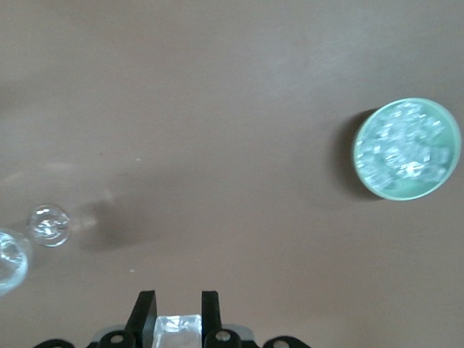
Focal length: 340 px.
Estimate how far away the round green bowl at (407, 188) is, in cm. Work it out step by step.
True size ≈ 13.9 cm
Edge pixels: (357, 174), (457, 124)
Size in the image = sqrt((457 - 357)^2 + (174 - 124)^2) = 112 px
Distance from the camera = focal length * true size / size in the image = 340 * 13.9 / 112 = 42.2 cm
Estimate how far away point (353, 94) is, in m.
0.49
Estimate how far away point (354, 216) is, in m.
0.52
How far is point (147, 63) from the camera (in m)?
0.49
